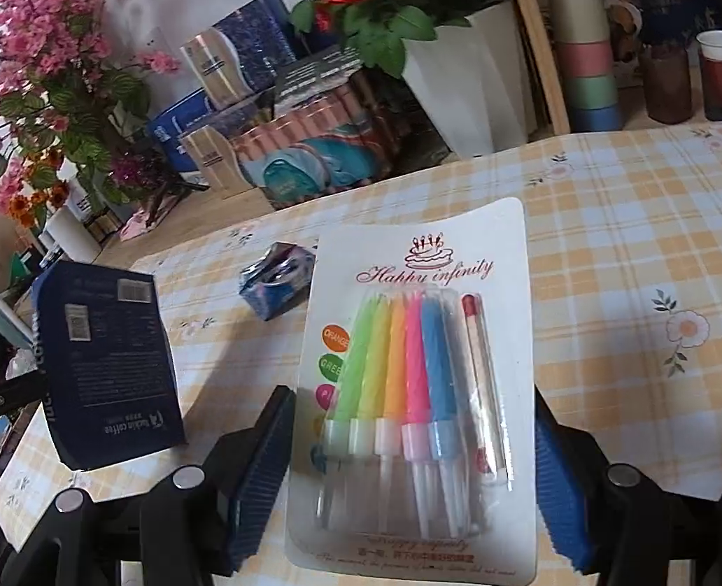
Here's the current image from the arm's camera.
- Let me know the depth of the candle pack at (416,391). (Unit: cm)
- 10.3 cm
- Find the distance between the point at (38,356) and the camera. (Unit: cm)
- 22.2 cm
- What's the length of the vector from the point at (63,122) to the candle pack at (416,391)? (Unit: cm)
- 108.4 cm
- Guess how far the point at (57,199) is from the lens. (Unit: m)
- 1.009 m
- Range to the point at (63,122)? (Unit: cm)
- 78.5 cm
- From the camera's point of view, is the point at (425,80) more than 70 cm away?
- no
